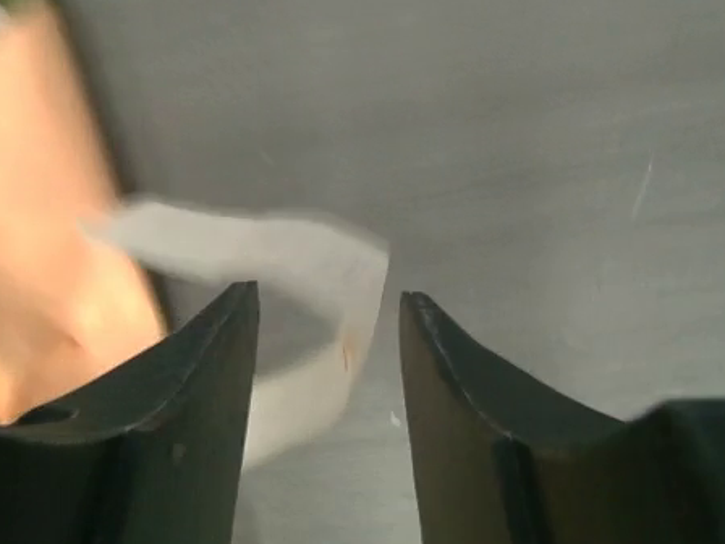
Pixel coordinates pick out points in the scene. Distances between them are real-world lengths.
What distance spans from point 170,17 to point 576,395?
30.4cm

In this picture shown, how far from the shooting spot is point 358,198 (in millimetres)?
336

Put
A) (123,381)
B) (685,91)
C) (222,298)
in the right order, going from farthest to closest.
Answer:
(685,91) → (222,298) → (123,381)

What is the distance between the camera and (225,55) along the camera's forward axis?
350 millimetres

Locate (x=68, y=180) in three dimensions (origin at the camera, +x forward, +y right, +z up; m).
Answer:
(0.320, -0.153, 0.047)

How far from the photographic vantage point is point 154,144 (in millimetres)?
353

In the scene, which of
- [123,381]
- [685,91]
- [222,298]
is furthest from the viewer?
[685,91]

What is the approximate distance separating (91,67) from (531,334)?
29.1cm

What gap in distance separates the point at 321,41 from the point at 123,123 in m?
0.12

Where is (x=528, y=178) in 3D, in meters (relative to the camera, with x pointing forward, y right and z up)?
(0.324, 0.084, 0.048)

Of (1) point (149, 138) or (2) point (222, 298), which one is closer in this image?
(2) point (222, 298)

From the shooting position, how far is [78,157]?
1.055 feet

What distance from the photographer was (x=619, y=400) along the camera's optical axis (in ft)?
1.03

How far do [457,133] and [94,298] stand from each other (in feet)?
0.69

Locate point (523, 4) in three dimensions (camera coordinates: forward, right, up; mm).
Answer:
(329, 85, 142)

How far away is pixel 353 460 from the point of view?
0.33 m

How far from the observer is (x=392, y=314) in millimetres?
331

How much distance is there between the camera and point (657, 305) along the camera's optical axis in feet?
1.03

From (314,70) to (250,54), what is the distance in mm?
39

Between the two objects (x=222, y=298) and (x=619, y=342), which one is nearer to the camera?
(x=222, y=298)

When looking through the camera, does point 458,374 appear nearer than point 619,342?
Yes

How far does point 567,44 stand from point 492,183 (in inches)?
3.24

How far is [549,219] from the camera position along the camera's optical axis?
322 millimetres
